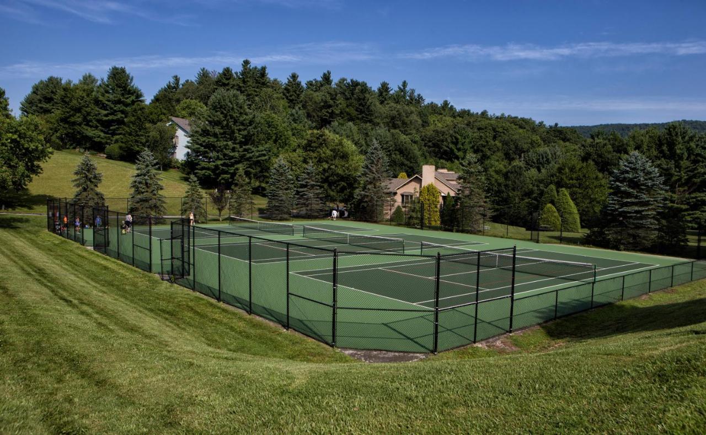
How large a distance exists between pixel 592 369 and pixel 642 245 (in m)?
33.8

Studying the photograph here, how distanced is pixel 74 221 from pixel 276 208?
26.2 meters

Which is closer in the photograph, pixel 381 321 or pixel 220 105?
pixel 381 321

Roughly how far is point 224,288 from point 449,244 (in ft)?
70.1

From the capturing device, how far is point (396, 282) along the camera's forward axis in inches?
893

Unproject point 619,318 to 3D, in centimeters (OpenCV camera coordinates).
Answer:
(919, 348, 1766)

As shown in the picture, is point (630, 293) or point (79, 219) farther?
point (79, 219)

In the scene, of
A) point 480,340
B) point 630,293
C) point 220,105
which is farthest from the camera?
point 220,105

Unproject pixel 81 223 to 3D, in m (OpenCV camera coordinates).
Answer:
(-15.67, 0.35, 29.61)

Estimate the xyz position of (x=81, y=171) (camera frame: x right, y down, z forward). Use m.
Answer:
(-25.13, -4.30, 47.50)

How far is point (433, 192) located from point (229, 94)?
35231mm

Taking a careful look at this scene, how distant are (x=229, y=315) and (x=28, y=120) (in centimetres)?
3058

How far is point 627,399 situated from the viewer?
595cm

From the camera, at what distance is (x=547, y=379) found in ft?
23.3

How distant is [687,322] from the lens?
13.4 metres

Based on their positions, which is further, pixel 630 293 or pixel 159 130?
pixel 159 130

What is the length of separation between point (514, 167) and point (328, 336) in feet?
220

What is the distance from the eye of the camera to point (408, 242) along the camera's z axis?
37.6 metres

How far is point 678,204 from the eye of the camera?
55031 mm

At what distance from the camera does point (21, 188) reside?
3894cm

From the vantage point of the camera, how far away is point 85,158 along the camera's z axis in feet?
157

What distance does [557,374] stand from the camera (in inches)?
287

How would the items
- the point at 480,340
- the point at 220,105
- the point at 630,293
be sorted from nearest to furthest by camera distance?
the point at 480,340
the point at 630,293
the point at 220,105
